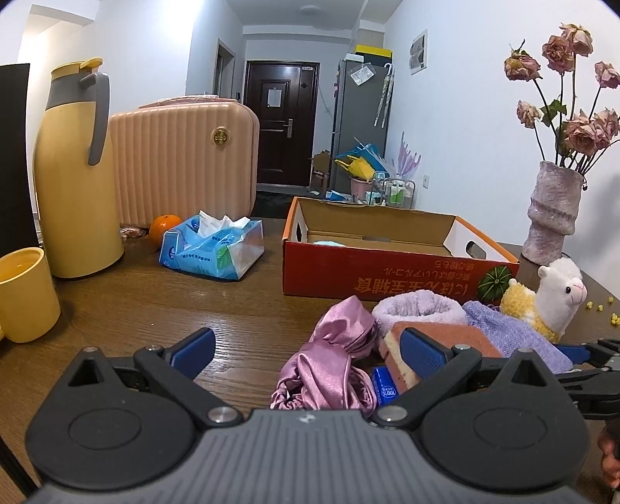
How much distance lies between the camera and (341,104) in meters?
2.664

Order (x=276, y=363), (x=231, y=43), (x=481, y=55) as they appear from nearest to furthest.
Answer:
(x=276, y=363) → (x=481, y=55) → (x=231, y=43)

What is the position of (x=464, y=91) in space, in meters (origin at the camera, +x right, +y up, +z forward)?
(0.848, 0.914, 1.224)

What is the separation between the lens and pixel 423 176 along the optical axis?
1843 mm

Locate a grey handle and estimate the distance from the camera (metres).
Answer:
(99,123), 0.258 metres

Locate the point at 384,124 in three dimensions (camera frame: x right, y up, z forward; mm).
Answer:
(799, 1413, 2741)

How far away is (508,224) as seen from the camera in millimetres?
949

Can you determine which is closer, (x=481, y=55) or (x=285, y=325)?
(x=285, y=325)

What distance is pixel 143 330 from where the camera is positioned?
259mm

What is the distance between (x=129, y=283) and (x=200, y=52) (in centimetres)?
297.2

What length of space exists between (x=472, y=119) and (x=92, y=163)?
5.080 ft

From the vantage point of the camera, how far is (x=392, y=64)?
2.475m

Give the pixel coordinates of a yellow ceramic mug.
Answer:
(25, 294)

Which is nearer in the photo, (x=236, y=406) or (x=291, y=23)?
(x=236, y=406)

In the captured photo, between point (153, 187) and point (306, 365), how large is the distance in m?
0.432

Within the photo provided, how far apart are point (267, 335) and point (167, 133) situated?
1.233 ft

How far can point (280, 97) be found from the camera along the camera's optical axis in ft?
13.589

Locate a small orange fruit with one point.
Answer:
[162,229]

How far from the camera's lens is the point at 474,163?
1.198m

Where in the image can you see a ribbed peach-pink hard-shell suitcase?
(186, 163)

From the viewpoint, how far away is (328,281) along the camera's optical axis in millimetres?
340

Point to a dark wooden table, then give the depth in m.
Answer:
(128, 310), 0.286 m
